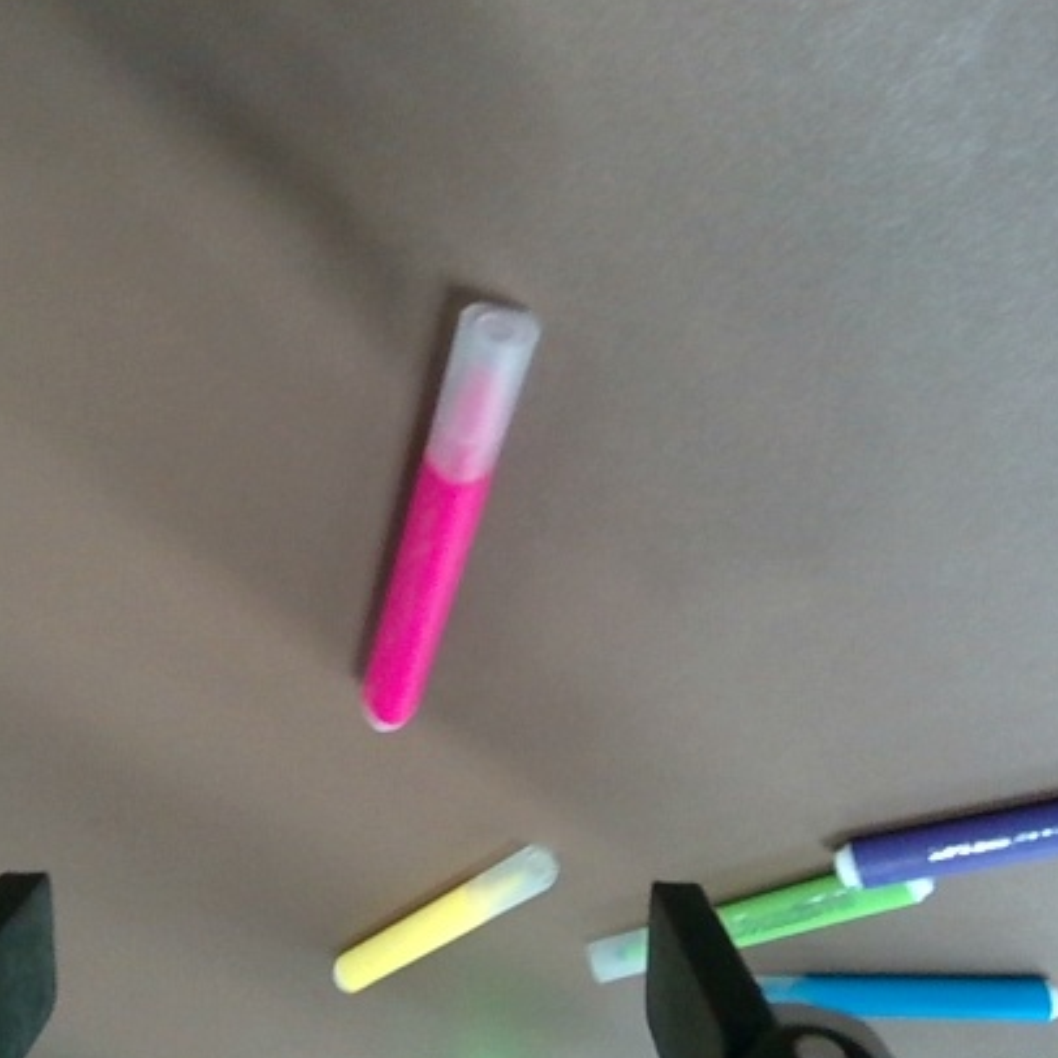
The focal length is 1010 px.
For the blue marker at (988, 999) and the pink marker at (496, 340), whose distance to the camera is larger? Of the blue marker at (988, 999) and the pink marker at (496, 340), the camera is farther from the blue marker.
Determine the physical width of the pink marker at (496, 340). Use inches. The pink marker at (496, 340) measures 0.6 inches across.
